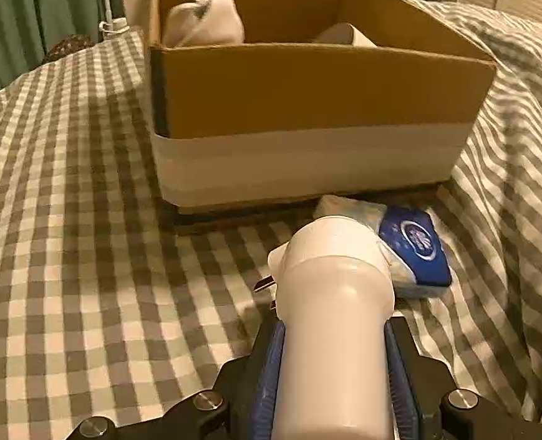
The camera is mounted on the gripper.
the white bottle at (333, 354) range from camera: 9cm
depth of the cardboard box at (310, 98): 16cm
range to the checked bedspread at (35, 273): 18cm
measured distance the white bottle at (333, 354) to the spot at (222, 235): 13cm
depth at the spot at (236, 396): 8cm
range to the spot at (139, 90): 34cm
